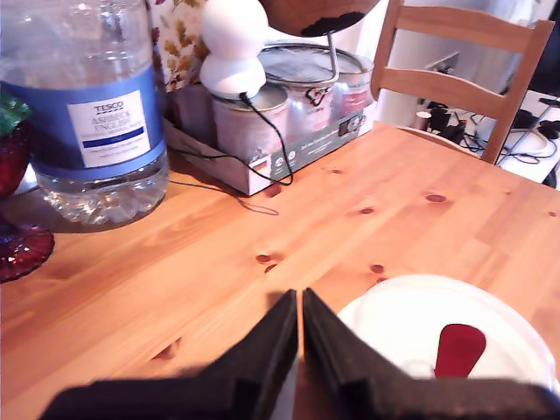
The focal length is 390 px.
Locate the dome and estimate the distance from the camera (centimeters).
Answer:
(420, 323), 38.0 centimeters

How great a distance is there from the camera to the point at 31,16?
33.1 centimetres

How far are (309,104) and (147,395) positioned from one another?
534 millimetres

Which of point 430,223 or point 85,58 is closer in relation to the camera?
point 85,58

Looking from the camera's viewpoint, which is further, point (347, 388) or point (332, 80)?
point (332, 80)

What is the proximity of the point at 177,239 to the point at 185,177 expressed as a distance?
0.444 ft

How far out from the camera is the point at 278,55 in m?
0.605

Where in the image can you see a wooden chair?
(464, 61)

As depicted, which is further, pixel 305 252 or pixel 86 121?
pixel 305 252

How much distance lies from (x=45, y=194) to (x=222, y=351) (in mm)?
268

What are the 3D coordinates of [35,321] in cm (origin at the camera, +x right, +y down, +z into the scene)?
(-23.9, 9.8, 37.4)

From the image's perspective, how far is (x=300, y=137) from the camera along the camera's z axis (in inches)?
22.56

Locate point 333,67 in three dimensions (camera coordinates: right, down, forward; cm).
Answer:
(6.3, -21.4, 56.6)

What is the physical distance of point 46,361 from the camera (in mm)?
343

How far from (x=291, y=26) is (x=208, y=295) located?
35.2 centimetres

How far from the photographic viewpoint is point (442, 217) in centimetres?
53.6

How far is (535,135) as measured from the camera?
1509 millimetres

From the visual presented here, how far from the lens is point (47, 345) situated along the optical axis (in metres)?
0.355

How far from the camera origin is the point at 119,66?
0.381m
